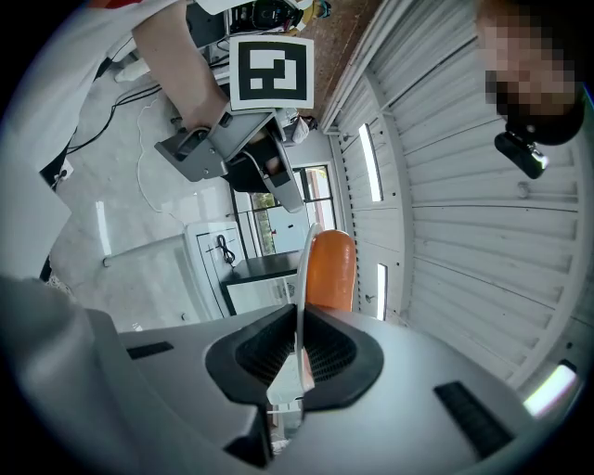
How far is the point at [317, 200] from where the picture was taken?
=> 3.54 metres
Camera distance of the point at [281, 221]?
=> 3.08 metres
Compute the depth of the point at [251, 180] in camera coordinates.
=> 0.17 metres
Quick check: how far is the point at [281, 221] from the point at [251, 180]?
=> 2.93 metres
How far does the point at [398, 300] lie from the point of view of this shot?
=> 1.87 metres
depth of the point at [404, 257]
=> 1.68 metres
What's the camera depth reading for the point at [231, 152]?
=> 0.11 metres
